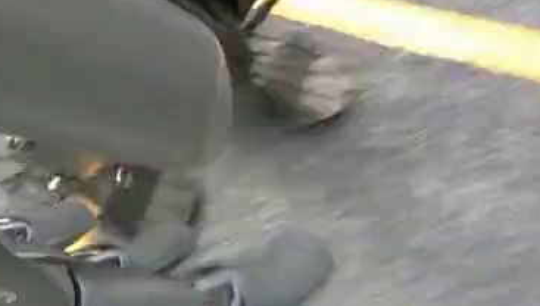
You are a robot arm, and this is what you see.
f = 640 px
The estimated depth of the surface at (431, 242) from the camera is 0.706 m.
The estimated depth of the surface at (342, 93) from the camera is 0.725 m.
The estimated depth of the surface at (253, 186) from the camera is 0.709 m.
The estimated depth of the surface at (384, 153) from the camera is 0.720 m.
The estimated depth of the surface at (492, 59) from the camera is 0.736 m.
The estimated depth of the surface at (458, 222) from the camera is 0.708 m.
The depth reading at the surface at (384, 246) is 0.705 m.
